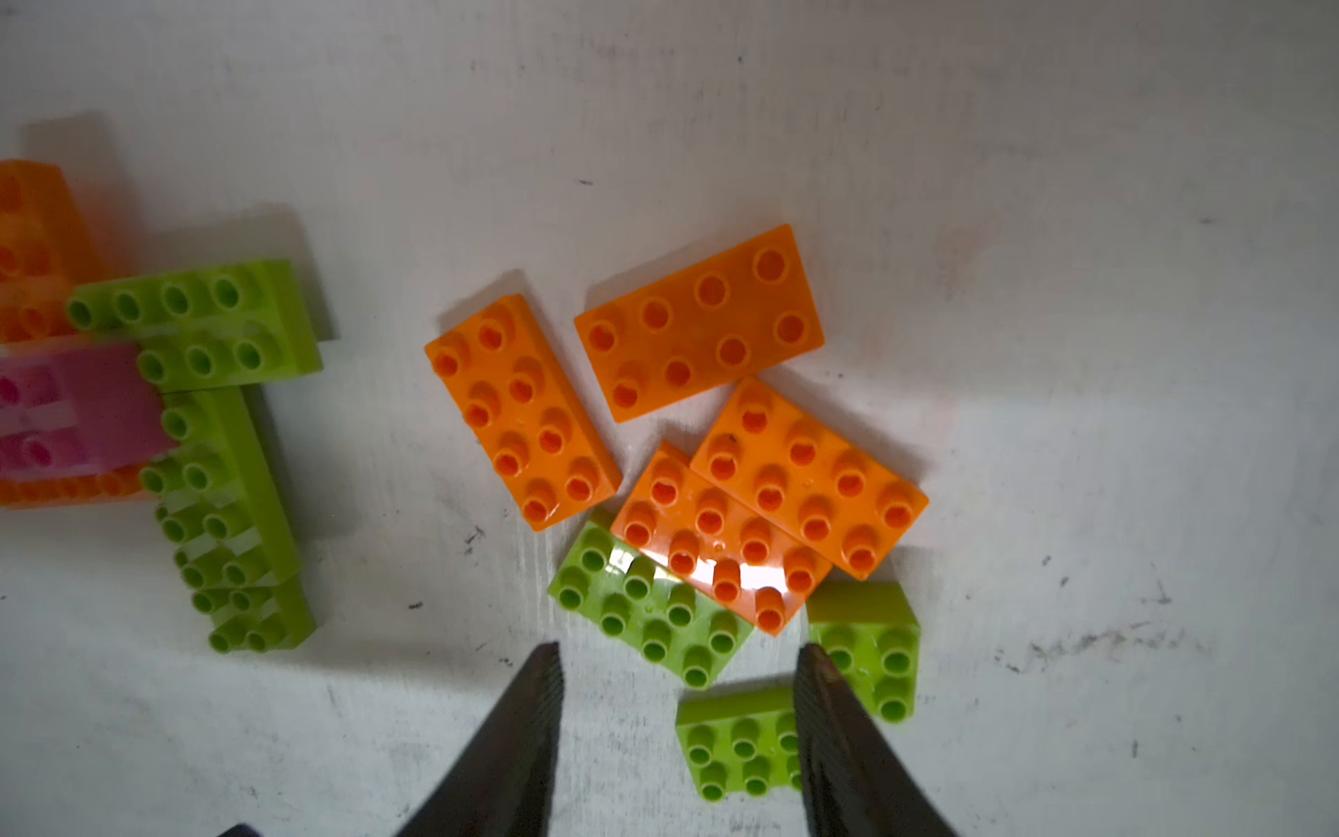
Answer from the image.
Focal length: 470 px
the orange block located at (713, 323) estimated length: 0.06 m
the green brick located at (611, 585)/the orange block located at (713, 323) farther from lens: The green brick
